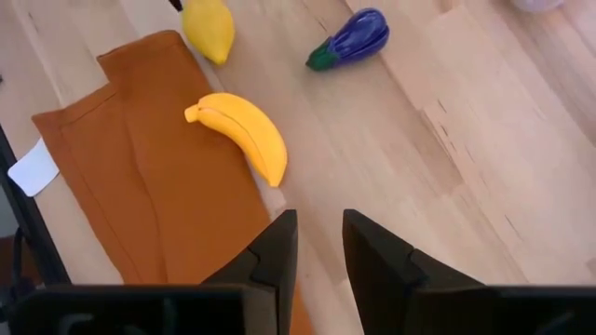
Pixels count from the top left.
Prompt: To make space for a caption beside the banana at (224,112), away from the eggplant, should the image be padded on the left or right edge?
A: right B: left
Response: B

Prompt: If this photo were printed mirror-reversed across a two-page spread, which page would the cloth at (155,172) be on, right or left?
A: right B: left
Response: A

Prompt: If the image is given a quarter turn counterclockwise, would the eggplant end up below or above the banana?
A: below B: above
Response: B

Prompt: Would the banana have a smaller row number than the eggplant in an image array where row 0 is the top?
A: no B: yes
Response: A

